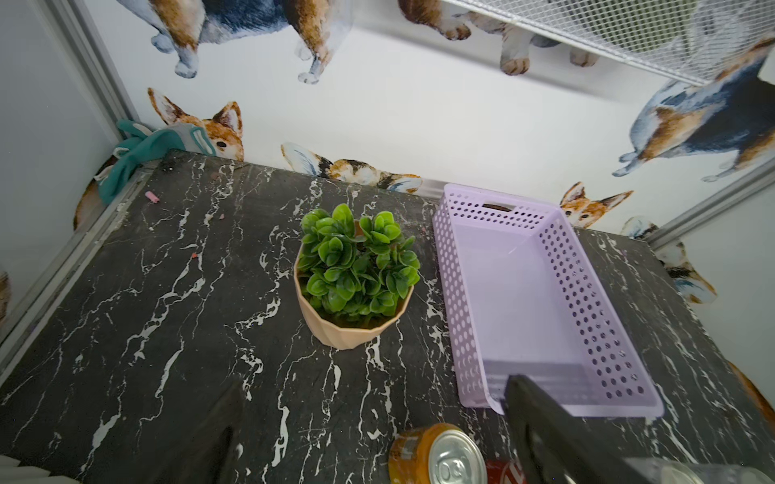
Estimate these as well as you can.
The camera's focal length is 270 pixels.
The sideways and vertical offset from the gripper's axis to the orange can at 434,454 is 5 cm right and 18 cm down.
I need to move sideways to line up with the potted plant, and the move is 2 cm left.
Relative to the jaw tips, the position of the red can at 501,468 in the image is lower.
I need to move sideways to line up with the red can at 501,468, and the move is 3 cm right.
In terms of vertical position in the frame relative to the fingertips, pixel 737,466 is further down.
